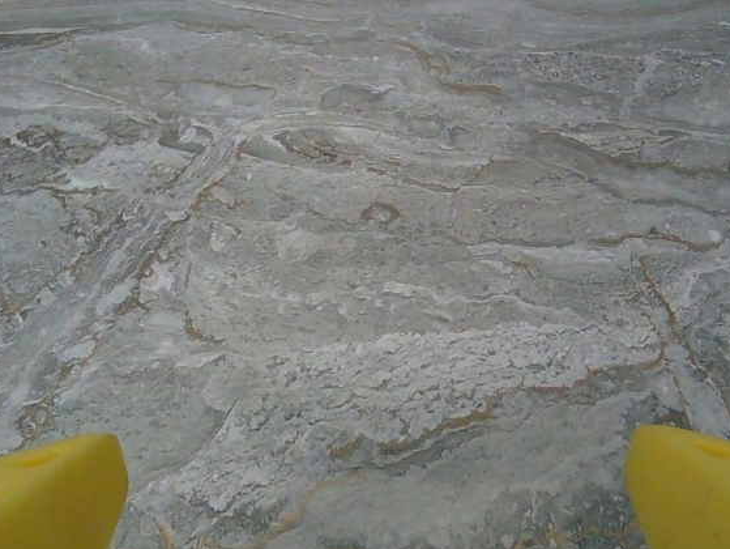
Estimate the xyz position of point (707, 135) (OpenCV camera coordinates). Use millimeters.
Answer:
(148, -60, 215)

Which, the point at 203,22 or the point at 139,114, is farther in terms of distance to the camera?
the point at 203,22

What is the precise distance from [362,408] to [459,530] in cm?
4.3

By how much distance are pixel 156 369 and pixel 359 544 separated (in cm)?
8.5

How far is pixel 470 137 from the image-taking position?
22.4cm

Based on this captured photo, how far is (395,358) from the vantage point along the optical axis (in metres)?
0.17

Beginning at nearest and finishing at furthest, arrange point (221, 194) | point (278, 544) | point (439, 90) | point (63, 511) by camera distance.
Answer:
point (63, 511)
point (278, 544)
point (221, 194)
point (439, 90)

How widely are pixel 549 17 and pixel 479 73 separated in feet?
0.22

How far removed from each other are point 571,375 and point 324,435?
0.08 m

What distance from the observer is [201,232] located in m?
0.20

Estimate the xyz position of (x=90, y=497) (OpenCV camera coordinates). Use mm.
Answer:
(-46, 37, 86)

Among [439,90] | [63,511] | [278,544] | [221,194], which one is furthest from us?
[439,90]

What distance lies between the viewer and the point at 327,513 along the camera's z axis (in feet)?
0.46

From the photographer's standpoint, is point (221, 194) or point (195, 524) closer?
point (195, 524)

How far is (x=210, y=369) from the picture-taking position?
0.549ft

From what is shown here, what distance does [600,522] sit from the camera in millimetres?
134

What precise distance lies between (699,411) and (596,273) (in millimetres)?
53

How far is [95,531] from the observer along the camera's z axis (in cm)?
8.7

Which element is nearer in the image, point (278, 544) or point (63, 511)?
point (63, 511)

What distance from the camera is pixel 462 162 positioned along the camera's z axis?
215 millimetres

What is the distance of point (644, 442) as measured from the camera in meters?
0.09

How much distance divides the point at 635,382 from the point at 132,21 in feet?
1.07

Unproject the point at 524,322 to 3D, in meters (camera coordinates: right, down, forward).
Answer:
(0.053, 0.016, 0.169)
